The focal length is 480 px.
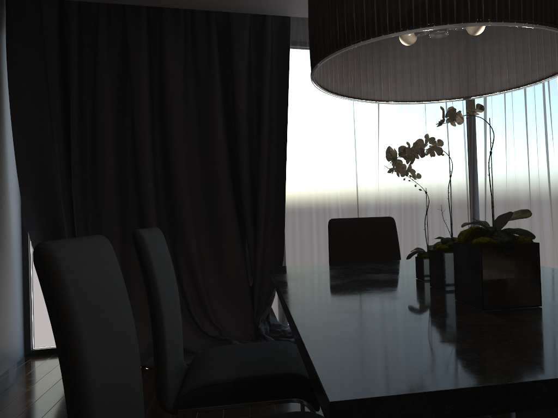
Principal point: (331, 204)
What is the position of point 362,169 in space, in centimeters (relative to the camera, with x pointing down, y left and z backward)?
(-31, -27, -425)

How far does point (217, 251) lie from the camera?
12.3 ft

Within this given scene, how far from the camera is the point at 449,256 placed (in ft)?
4.49

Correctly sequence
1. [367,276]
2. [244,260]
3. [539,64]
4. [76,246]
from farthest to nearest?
[244,260], [367,276], [539,64], [76,246]

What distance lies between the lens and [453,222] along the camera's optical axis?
444cm

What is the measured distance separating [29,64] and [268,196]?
1972 millimetres

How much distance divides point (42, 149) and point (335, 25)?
311 cm

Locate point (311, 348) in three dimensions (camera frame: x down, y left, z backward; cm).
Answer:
(25, 4, -85)

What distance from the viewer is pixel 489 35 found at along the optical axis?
1.18 meters

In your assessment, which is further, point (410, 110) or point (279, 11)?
point (410, 110)

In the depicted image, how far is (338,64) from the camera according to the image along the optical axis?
1369 millimetres

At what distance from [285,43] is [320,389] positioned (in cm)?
361

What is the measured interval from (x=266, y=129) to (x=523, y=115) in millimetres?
2556

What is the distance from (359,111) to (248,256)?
62.9 inches

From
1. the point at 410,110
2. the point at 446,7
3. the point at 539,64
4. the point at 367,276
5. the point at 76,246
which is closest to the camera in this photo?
the point at 76,246

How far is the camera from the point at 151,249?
1521mm

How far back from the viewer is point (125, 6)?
3622mm

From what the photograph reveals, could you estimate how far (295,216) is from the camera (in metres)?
4.08

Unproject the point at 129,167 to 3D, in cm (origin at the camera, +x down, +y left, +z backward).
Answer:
(-27, 151, -360)

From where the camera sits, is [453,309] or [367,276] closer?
[453,309]

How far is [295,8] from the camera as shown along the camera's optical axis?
11.5 feet

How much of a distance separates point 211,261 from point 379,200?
5.14 ft

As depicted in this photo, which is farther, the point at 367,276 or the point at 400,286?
the point at 367,276
